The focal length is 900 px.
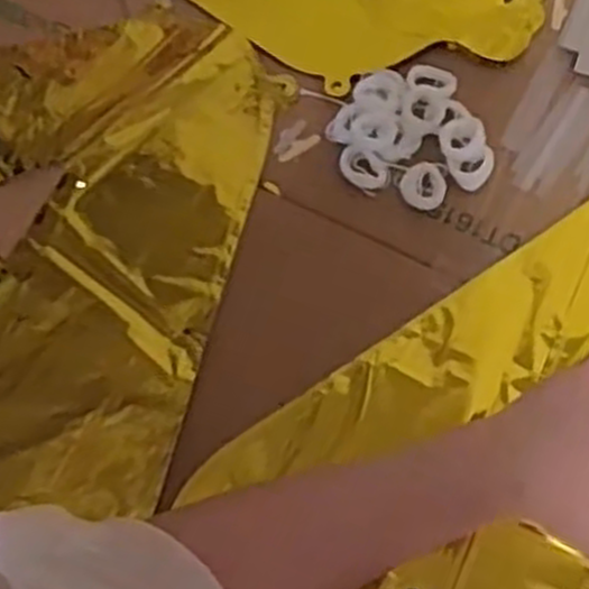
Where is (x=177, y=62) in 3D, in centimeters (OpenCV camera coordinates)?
(-7.2, -14.3, 55.8)

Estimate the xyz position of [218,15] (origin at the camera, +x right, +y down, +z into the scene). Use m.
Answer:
(-0.048, -0.176, 0.567)

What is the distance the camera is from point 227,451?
1.537ft

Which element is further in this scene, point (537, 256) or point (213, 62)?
point (213, 62)

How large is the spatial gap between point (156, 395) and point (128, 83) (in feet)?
0.658

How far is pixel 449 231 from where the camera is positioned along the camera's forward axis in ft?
1.645

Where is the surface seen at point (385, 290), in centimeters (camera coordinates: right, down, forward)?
(5.0, -0.2, 48.9)

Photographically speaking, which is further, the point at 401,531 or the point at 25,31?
the point at 25,31

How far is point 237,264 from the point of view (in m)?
0.504

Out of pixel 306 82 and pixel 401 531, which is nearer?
pixel 401 531

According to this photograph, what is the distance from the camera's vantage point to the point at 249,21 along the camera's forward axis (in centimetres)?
56.2

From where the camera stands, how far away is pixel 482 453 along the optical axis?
0.412 metres

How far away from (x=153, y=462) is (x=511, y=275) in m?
0.213

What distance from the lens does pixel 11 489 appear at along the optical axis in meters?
0.474

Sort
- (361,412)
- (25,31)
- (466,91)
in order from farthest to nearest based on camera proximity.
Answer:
(25,31) → (466,91) → (361,412)

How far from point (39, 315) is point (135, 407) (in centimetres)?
7.9

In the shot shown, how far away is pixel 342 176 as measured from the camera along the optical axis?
51.9 cm

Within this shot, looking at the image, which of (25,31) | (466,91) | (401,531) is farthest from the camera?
(25,31)

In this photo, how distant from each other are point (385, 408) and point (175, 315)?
0.409 ft

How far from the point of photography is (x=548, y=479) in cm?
41.0

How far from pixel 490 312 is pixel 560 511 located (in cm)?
11.6

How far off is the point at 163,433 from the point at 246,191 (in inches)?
5.70

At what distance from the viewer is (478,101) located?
0.528 m
